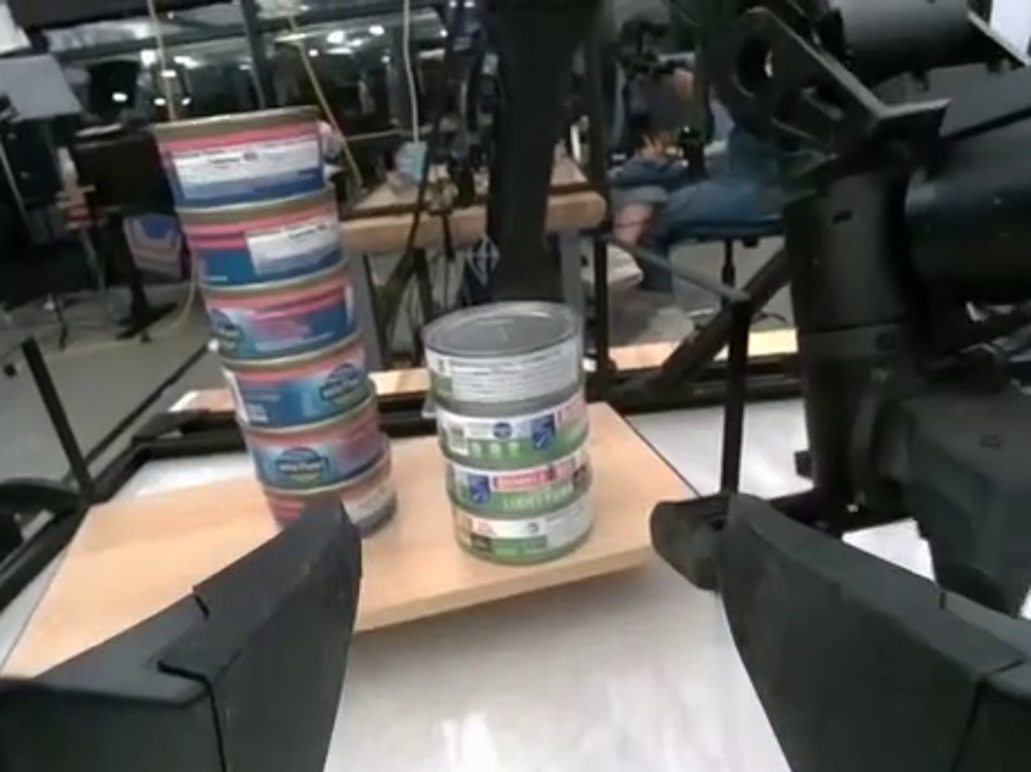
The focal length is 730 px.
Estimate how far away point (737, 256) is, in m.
2.56
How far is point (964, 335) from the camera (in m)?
0.24
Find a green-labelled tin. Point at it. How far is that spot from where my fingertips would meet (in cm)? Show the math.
Where the fingertips would meet: pixel (537, 538), depth ≈ 11.0 cm
Green-labelled tin: pixel (511, 440), depth ≈ 36.9 cm
Forward = object depth - fingertip depth = 36.9 - 11.0 = 25.9 cm
Right of the fingertips ≈ 1.1 cm
Down from the fingertips ≈ -0.4 cm
Straight-line distance = √(forward² + right² + down²) = √(25.9² + 1.1² + (-0.4)²) = 25.9 cm
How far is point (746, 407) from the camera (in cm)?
65.2
